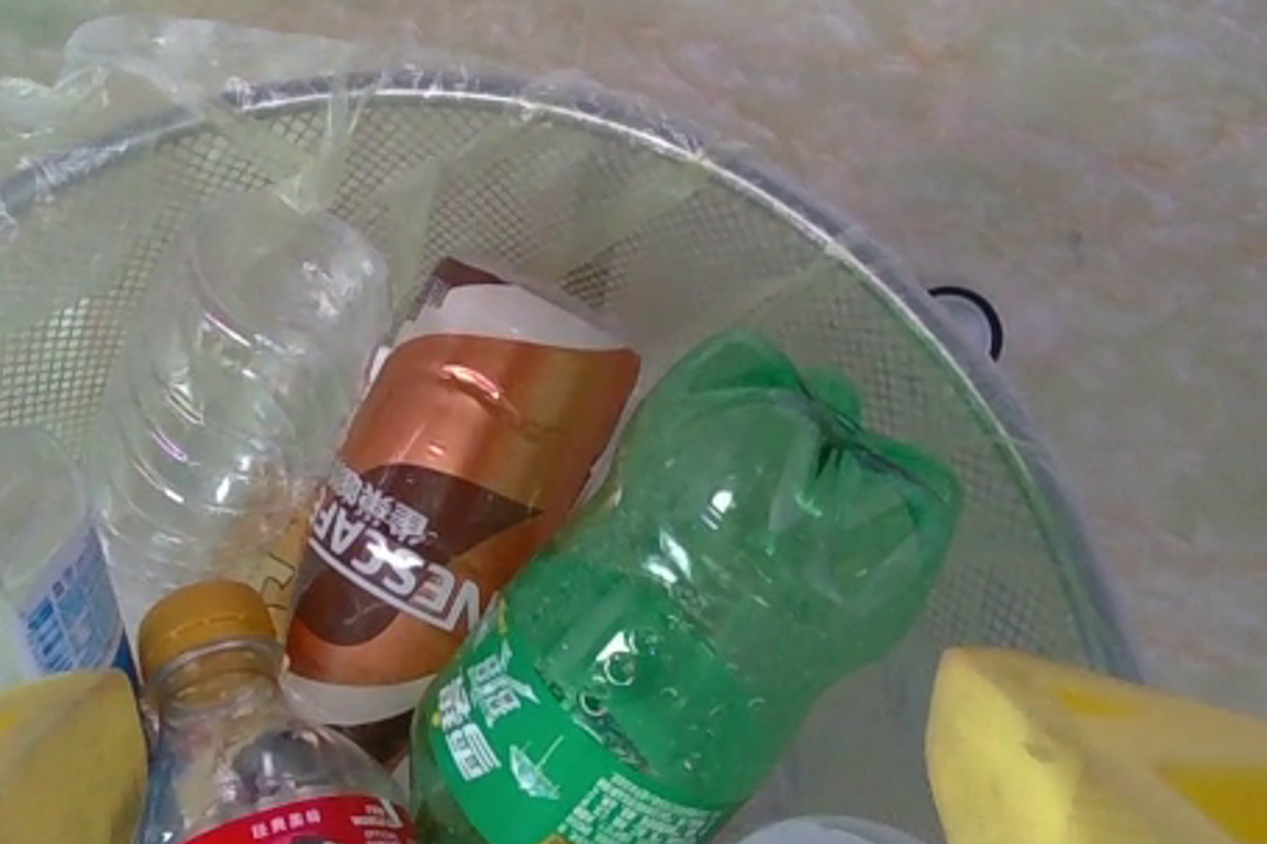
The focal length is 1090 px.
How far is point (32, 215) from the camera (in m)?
0.217
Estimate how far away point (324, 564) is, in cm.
24.4
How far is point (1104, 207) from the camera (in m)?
0.534
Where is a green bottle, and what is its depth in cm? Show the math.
Position in the image: (758, 547)
Edge pixels: (537, 558), (770, 765)
Size in the image = sqrt((770 - 537)^2 + (765 - 558)^2) = 312 px
Physical size: about 5.6 cm
Depth = focal length * physical size / size in the image = 1090 * 5.6 / 312 = 19.6 cm
